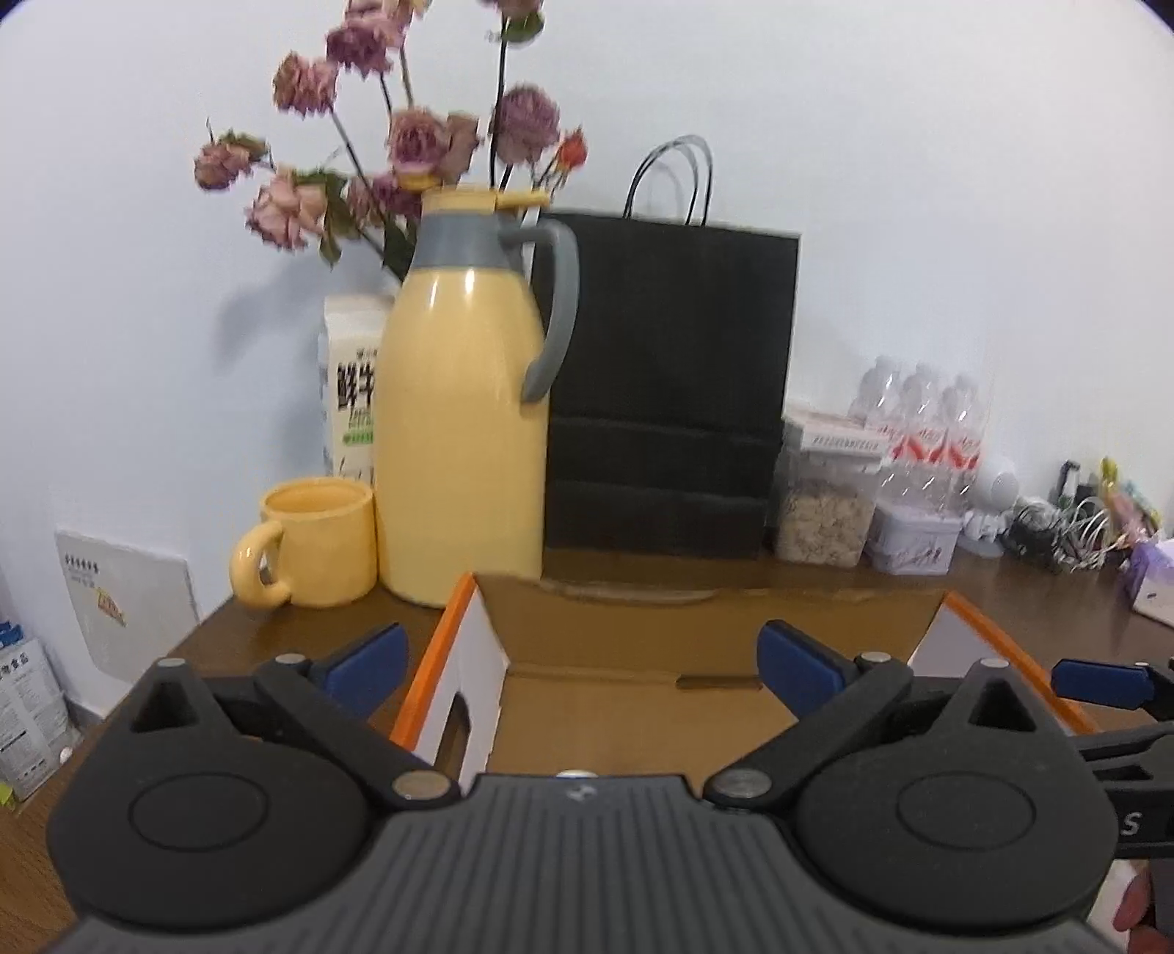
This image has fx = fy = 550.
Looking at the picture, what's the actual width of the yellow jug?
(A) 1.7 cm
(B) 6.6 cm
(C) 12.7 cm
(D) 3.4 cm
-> (C)
